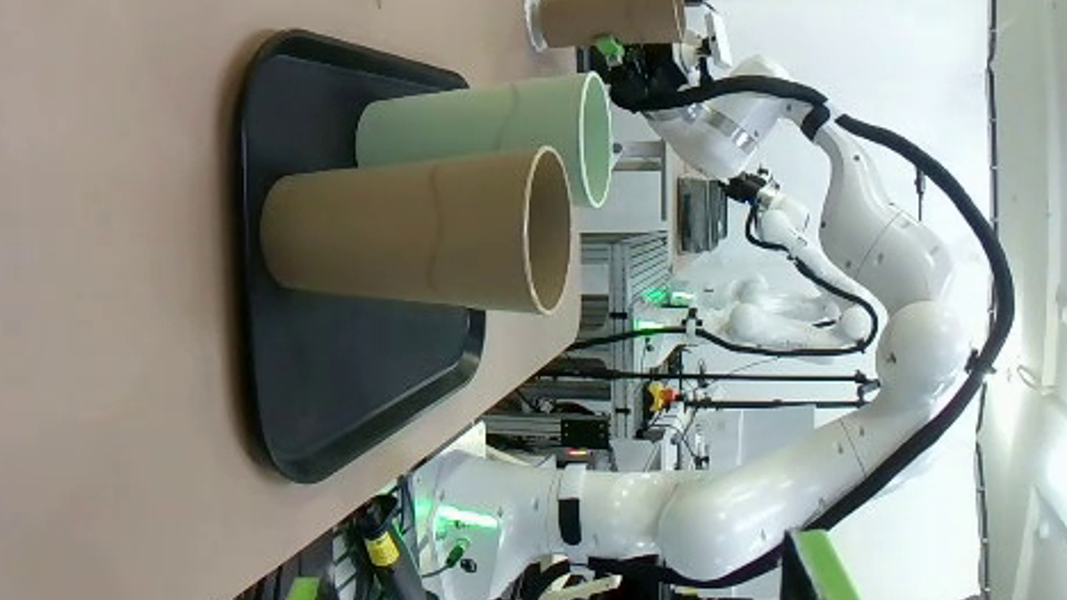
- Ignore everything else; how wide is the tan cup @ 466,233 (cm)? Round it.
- To grasp the tan cup @ 466,233, the gripper must open about 7 centimeters.
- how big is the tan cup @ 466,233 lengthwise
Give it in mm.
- The real-world length of the tan cup @ 466,233 comes to approximately 169 millimeters.
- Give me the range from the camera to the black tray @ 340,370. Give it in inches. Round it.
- Measured from the camera, the black tray @ 340,370 is 20 inches away.
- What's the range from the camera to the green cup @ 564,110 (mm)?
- In this image, the depth of the green cup @ 564,110 is roughly 476 millimeters.
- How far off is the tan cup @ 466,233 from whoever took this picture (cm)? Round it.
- Seen from the camera, the tan cup @ 466,233 lies at a depth of 38 centimeters.
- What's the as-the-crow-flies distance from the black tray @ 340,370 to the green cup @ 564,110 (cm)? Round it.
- The segment joining the black tray @ 340,370 and the green cup @ 564,110 has a length of 22 centimeters.
